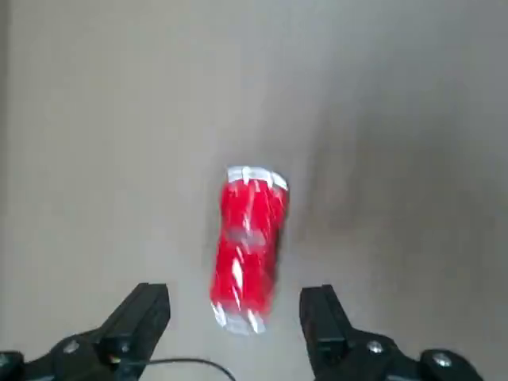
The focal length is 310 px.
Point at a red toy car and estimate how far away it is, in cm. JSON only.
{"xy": [248, 244], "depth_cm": 20.0}
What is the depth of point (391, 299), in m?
0.212
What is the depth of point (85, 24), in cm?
23.4
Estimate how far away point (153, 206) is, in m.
0.238
